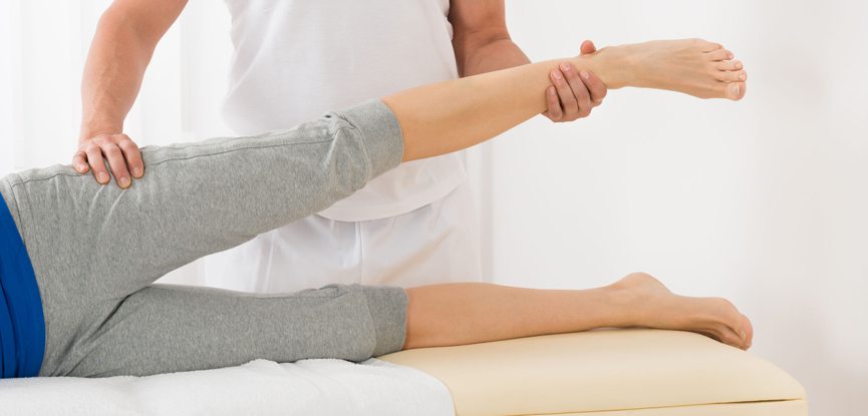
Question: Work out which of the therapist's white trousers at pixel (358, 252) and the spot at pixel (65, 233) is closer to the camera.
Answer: the spot at pixel (65, 233)

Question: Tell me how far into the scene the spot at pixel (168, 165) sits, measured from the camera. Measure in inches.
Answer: 65.4 in

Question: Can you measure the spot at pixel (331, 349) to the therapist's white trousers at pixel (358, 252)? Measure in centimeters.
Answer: 43.0 cm

